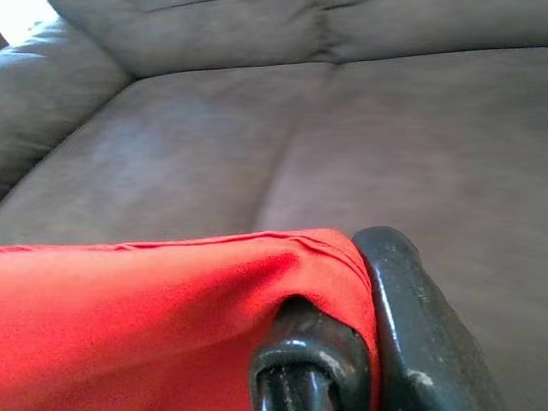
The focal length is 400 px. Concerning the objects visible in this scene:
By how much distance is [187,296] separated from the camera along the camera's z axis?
0.070m

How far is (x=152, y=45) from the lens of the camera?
83.8 centimetres

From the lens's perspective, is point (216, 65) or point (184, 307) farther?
point (216, 65)

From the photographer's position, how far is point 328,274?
66 millimetres

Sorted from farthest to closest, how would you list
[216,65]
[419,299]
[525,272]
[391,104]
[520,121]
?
[216,65], [391,104], [520,121], [525,272], [419,299]

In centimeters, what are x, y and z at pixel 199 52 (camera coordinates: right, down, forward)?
(-15.0, -30.6, 79.8)

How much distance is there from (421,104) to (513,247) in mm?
229

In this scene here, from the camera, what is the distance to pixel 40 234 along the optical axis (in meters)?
0.563

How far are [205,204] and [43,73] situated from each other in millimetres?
574

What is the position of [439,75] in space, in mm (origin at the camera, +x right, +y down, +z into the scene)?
(224, -177, 532)

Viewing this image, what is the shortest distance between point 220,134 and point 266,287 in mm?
526

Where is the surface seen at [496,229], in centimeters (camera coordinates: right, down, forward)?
(19.7, 2.1, 34.6)

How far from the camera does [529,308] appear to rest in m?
0.306

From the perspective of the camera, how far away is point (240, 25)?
724mm

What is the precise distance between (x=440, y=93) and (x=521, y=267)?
0.862 ft

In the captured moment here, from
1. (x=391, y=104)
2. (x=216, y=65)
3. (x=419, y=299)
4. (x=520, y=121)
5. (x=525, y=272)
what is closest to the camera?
(x=419, y=299)

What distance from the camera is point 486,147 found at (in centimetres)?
40.9

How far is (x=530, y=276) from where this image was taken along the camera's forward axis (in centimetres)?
31.5

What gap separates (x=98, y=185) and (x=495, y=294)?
512 millimetres

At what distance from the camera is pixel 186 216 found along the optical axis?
493 millimetres

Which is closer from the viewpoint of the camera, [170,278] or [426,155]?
[170,278]

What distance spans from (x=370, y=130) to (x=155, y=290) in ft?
1.490

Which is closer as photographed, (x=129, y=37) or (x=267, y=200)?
(x=267, y=200)
